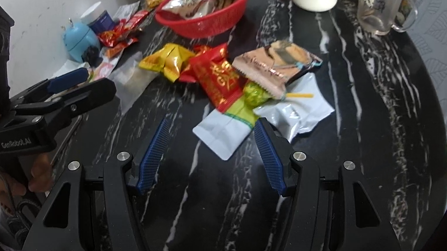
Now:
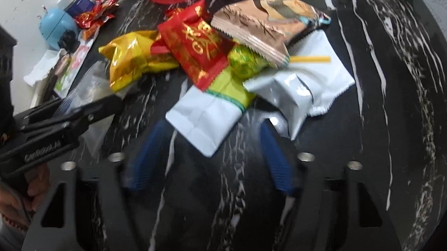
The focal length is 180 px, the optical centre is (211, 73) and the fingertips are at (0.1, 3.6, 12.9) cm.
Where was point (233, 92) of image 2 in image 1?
[245, 115]
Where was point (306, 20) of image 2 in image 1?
[301, 65]
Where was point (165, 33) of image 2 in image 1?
[195, 66]
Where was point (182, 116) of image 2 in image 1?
[205, 130]
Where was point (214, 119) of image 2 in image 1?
[230, 134]
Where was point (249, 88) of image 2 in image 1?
[257, 113]
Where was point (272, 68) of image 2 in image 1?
[274, 100]
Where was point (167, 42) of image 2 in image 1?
[196, 74]
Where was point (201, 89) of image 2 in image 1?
[221, 112]
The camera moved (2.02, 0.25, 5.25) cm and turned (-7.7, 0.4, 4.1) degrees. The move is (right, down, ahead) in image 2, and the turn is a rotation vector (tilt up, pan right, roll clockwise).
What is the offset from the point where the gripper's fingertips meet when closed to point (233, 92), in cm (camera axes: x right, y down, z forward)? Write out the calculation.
In image 1: (245, 115)
Lens distortion: too large to triangulate
Depth by eye ≈ 13.7 cm
Right of the camera = (x - centre x) · depth / focal length = (233 - 211) · 13.7 / 180 = 1.7 cm
Down from the camera = (y - centre y) · depth / focal length = (92 - 73) · 13.7 / 180 = 1.4 cm
Offset = (right, down, depth) - fingertips = (1.7, 1.4, 13.7) - (0.1, 3.6, 12.9) = (1.6, -2.2, 0.8) cm
Would the fingertips close on that exact spot? no
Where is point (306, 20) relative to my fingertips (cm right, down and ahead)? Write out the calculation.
In image 1: (301, 65)
Lens distortion: too large to triangulate
Depth by eye ≈ 12.1 cm
Right of the camera ≈ 7.3 cm
Down from the camera ≈ -4.1 cm
Offset = (right, down, depth) - fingertips = (7.3, -4.1, 12.1) - (0.1, 3.6, 12.9) = (7.2, -7.7, -0.8) cm
Would the fingertips close on that exact spot? no
